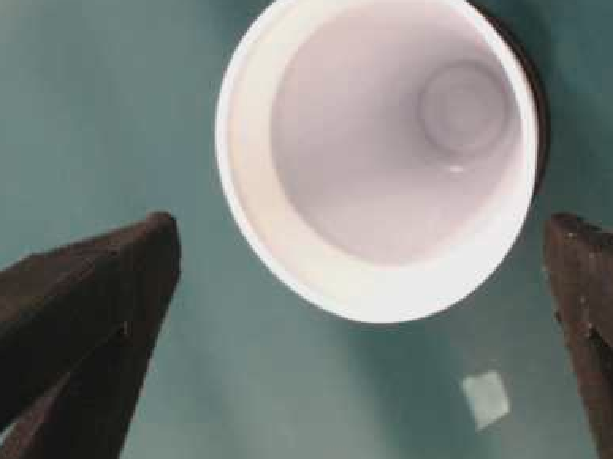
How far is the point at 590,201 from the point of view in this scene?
1.015ft

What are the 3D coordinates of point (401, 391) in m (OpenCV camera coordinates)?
(0.032, 0.054, 0.331)

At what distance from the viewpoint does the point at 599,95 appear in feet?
0.994

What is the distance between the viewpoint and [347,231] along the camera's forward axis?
264 mm

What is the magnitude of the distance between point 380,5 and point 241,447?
0.557 ft

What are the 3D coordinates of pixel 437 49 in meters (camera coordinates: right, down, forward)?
(0.039, -0.053, 0.291)

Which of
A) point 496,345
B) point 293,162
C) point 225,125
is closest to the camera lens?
point 225,125

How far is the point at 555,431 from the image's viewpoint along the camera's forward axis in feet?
1.061

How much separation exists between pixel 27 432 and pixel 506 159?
214 mm

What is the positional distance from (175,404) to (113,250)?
0.253 m

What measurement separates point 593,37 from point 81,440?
0.789ft

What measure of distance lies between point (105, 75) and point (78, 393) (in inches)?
9.47

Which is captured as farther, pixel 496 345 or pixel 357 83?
pixel 496 345

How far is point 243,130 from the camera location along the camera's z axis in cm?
24.4

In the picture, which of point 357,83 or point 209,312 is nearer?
point 357,83

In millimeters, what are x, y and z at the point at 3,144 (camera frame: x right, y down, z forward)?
(-101, -29, 342)

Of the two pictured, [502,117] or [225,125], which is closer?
[225,125]

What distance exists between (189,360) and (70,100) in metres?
0.096

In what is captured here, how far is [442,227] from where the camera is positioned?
0.271 meters

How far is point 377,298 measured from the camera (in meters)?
0.240

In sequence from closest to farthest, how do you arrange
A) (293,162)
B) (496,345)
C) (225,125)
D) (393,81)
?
1. (225,125)
2. (293,162)
3. (393,81)
4. (496,345)

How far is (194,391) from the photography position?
34.5cm

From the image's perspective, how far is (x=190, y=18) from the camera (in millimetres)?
323
